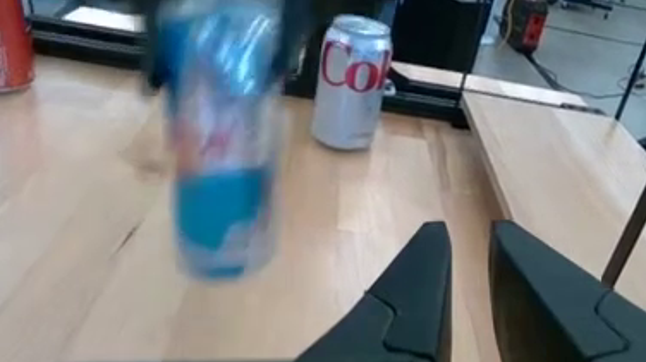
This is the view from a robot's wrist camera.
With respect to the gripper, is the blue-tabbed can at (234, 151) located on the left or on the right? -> left
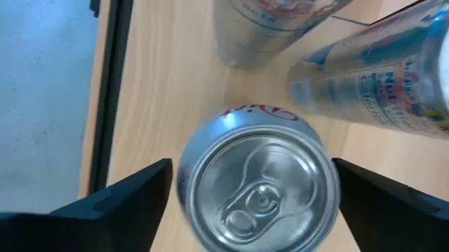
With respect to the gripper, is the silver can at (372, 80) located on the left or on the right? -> right
